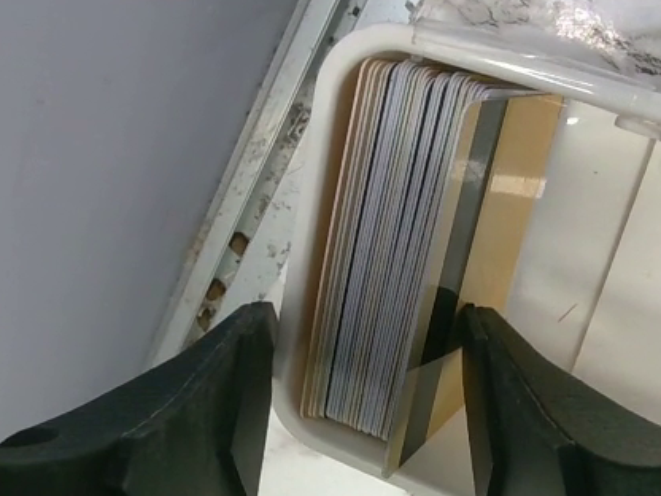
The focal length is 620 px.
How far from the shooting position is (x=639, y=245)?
0.17 metres

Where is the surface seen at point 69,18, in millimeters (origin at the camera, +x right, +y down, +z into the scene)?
(-67, -59, 166)

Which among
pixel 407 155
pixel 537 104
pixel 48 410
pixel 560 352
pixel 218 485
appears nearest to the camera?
pixel 218 485

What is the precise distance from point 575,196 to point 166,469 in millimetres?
135

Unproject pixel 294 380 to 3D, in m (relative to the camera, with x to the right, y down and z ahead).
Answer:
(-0.008, 0.030, 0.144)

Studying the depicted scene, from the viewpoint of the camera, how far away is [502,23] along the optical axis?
17.1 centimetres

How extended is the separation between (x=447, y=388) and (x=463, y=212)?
49 mm

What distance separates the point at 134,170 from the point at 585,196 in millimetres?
153

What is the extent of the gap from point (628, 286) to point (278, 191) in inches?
5.39

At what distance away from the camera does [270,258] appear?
0.847ft

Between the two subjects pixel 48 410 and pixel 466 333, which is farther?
pixel 48 410

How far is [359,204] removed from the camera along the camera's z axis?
12.9 centimetres

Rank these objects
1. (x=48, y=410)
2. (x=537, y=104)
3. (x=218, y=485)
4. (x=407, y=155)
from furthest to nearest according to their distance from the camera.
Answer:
(x=48, y=410) > (x=537, y=104) > (x=407, y=155) > (x=218, y=485)

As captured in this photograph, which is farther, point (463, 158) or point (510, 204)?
point (510, 204)

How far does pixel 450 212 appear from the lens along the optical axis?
127mm

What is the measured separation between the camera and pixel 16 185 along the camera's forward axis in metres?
0.19

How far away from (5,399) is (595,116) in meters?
0.24

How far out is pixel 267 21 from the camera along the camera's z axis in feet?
0.75

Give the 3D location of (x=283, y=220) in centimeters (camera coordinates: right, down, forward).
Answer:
(-1.8, -1.1, 25.1)

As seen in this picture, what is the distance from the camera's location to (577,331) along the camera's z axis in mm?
180

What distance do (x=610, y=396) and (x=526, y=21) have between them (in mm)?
113

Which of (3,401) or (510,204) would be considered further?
(3,401)

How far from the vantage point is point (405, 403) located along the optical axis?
13.8 centimetres
